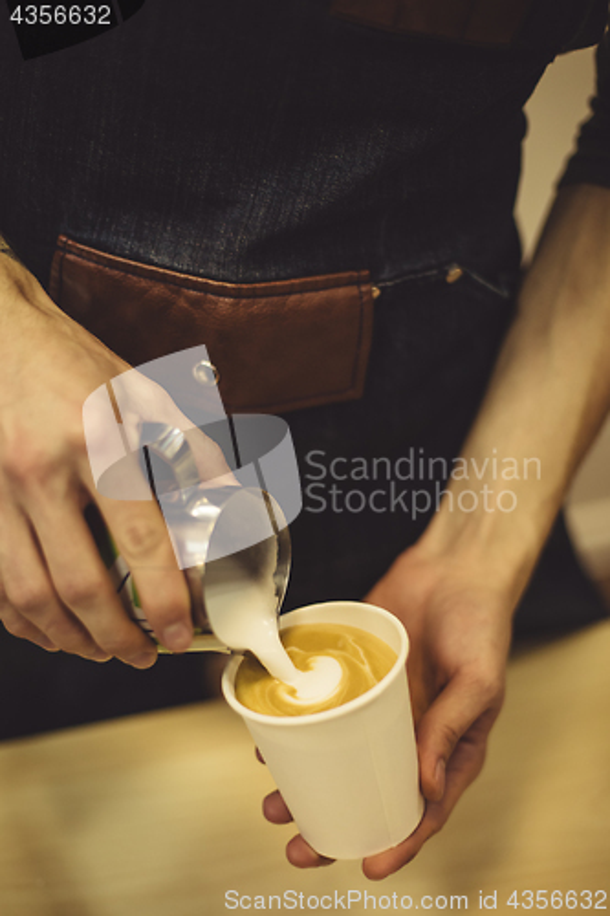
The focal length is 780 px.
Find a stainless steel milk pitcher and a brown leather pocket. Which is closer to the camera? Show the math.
Stainless steel milk pitcher: at (207, 543), depth ~ 30.2 cm
Brown leather pocket: at (229, 325), depth ~ 45.2 cm
Compare the depths: 30.2 < 45.2
Answer: stainless steel milk pitcher
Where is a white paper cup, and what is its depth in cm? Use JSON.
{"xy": [345, 750], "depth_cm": 32.7}
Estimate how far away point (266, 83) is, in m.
0.421
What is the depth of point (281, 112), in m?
0.428
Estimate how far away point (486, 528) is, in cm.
53.2
